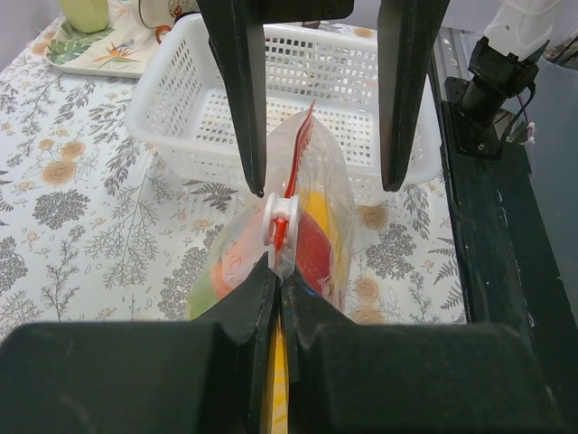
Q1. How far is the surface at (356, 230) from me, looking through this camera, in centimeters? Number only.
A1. 45.0

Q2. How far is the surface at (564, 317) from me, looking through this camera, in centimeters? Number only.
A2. 40.9

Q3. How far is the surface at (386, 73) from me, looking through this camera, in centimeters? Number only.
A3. 11.5

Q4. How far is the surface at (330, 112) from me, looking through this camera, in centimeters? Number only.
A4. 56.8

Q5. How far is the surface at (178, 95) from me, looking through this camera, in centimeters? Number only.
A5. 47.7

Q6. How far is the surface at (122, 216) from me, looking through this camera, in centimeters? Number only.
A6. 42.8

